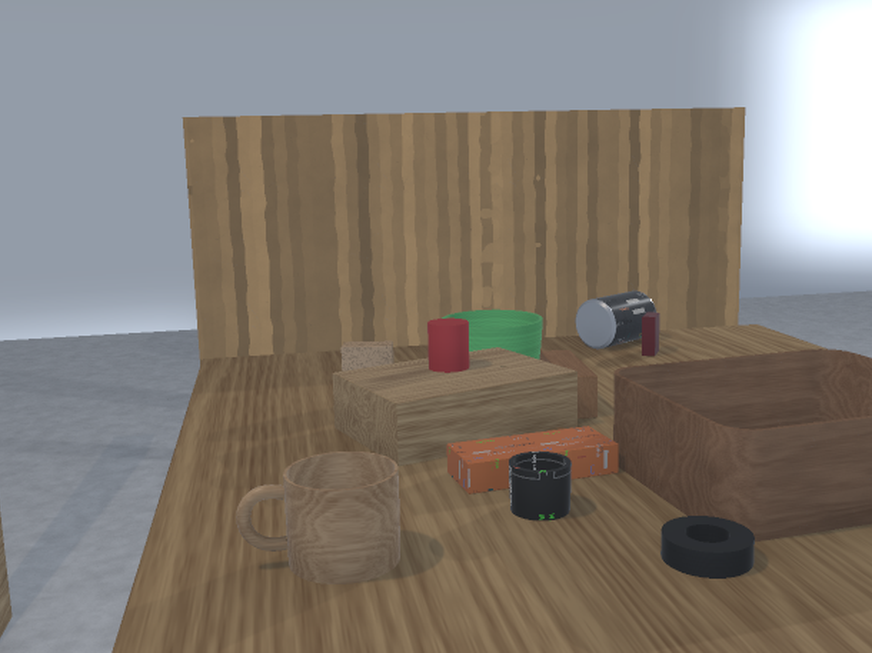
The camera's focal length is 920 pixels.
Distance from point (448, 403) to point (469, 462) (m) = 0.11
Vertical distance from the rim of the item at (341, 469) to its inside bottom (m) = 0.06
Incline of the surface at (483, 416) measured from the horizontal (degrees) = 90
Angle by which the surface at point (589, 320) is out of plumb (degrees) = 0
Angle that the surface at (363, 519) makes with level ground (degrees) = 90
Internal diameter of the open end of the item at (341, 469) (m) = 0.08
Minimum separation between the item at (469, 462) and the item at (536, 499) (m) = 0.03
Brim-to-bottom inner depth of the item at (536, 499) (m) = 0.04
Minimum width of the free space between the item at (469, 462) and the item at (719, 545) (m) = 0.15
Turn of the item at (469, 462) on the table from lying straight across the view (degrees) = 17
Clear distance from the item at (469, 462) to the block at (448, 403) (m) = 0.04
